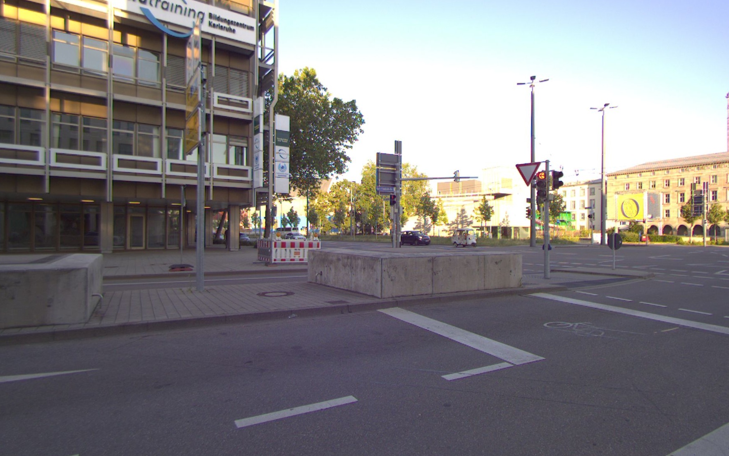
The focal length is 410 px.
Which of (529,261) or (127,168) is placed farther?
(127,168)

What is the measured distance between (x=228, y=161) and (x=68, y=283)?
19940 mm

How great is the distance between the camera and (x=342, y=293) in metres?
7.98

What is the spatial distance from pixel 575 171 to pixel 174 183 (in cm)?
3675

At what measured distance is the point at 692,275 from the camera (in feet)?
40.7

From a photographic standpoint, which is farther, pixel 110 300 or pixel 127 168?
pixel 127 168

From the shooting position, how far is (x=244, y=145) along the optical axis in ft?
85.2

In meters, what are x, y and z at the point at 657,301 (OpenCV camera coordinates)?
(5.82, 1.41, 8.08)

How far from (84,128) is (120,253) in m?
8.19

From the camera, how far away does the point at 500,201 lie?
76872mm

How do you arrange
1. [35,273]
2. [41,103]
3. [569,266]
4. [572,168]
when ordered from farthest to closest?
[572,168], [41,103], [569,266], [35,273]

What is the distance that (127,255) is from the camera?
21418 millimetres

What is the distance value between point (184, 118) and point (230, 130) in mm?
17472

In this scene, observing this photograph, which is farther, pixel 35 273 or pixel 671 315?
pixel 671 315

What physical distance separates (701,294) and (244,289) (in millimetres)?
10082

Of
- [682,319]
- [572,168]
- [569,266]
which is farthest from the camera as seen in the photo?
[572,168]

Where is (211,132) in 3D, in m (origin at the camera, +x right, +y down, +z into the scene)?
(-9.49, -5.69, 25.25)

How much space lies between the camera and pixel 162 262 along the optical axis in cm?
1744

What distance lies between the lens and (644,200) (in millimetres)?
74442

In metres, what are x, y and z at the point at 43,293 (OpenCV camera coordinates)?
(-4.05, 0.79, 5.16)

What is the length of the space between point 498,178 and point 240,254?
210 feet

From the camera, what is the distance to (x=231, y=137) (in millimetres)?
25392

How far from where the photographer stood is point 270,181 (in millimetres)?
27405
